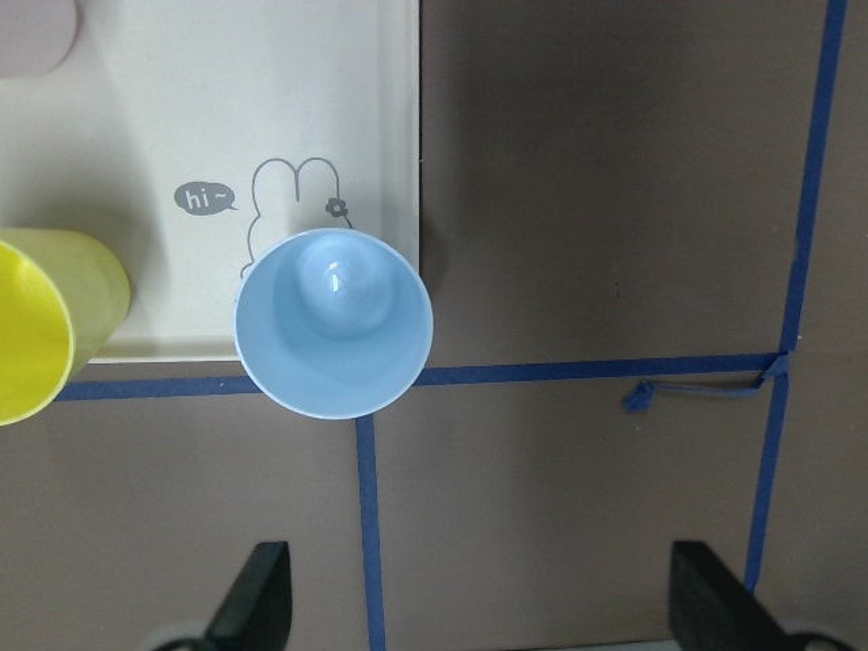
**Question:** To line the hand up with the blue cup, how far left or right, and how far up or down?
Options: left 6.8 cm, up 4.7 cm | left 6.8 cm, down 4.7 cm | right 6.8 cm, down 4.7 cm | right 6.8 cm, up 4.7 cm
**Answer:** left 6.8 cm, up 4.7 cm

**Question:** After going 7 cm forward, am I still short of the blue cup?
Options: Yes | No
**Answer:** Yes

